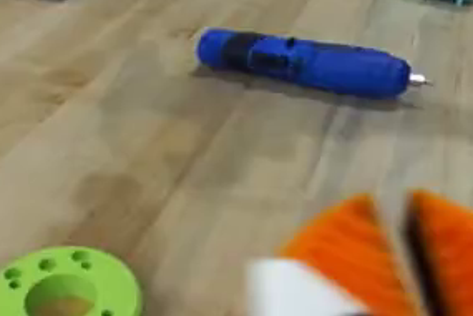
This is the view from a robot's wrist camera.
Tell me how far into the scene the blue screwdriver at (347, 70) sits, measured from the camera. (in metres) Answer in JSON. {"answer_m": 0.558}
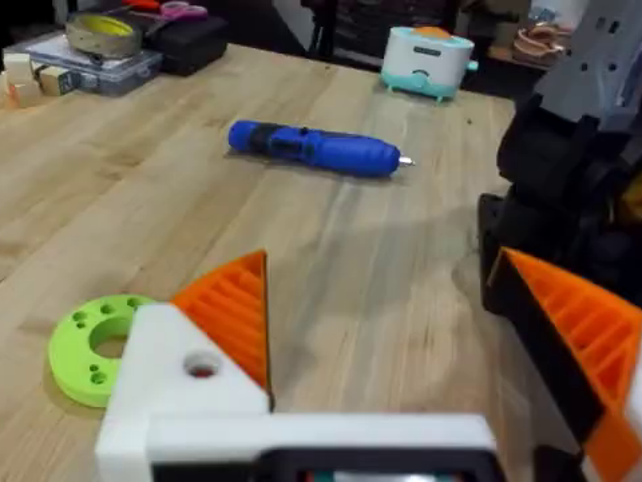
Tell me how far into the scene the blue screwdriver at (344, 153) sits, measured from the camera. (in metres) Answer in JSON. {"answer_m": 0.559}
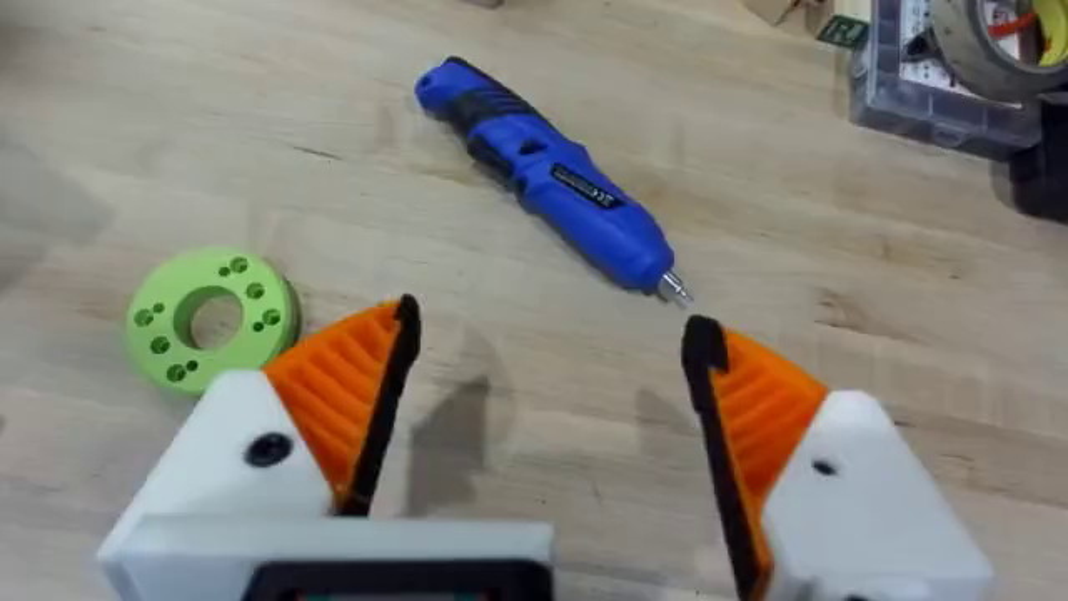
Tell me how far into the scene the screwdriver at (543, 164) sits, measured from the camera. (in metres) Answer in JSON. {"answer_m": 0.380}
